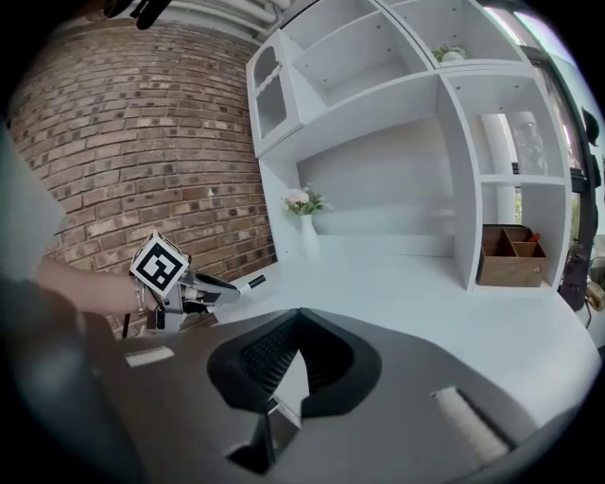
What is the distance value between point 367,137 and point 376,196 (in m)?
0.283

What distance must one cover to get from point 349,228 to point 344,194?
0.182 meters

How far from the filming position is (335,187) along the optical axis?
2.399ft

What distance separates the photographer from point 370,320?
24.1 cm

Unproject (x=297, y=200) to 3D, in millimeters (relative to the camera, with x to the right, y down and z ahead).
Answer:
(-19, -158, 573)

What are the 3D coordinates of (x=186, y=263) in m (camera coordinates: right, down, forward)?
(-0.168, 0.035, 0.174)

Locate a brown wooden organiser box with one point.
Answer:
(510, 254)

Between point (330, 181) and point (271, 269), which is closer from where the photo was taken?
point (271, 269)

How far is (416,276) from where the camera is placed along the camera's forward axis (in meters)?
0.338

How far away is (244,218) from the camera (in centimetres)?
69.8

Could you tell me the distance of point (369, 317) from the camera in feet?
0.822

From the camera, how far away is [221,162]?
0.589m

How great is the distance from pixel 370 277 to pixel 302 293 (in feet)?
0.685

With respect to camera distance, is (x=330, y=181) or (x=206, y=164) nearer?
(x=206, y=164)

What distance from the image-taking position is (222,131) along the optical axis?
0.568m

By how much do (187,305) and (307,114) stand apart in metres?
0.624

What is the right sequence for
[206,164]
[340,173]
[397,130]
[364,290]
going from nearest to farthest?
[364,290] < [397,130] < [206,164] < [340,173]

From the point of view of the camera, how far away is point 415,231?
527 mm
